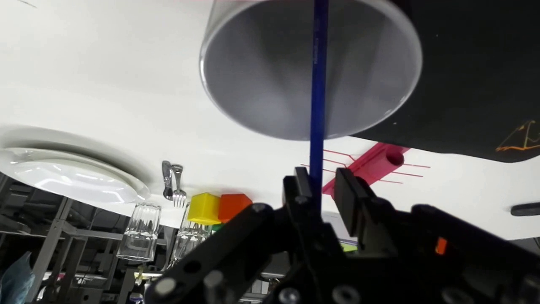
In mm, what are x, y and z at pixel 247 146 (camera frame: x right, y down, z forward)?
(-24, -7, 386)

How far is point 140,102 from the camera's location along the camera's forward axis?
313 millimetres

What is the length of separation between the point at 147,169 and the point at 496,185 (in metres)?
0.547

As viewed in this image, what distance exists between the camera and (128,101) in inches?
12.33

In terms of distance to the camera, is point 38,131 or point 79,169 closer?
point 38,131

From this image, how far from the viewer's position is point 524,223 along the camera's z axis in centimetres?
57.6

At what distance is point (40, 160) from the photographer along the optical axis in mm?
426

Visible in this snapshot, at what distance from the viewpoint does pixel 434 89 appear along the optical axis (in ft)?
0.841

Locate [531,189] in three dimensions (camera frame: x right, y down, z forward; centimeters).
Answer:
(40.1, 5.8, 43.6)

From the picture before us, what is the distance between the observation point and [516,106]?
0.268 meters

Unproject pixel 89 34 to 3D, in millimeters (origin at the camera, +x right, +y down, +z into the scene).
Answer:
(-143, -95, 235)

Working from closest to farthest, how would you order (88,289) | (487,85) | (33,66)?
(487,85) < (33,66) < (88,289)

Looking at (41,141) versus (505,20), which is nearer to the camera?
(505,20)

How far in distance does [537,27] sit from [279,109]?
0.632ft

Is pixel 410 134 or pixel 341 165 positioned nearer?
pixel 410 134

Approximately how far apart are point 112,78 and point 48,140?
0.692 ft

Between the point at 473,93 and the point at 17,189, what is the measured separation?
3.448 m

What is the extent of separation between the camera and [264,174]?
0.463m

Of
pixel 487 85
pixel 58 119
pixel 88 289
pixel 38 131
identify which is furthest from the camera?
pixel 88 289

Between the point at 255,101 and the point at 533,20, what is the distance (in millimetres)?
199

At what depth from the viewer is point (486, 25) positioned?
0.649 feet

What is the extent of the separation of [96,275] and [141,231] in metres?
4.229

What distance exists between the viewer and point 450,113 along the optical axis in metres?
0.284
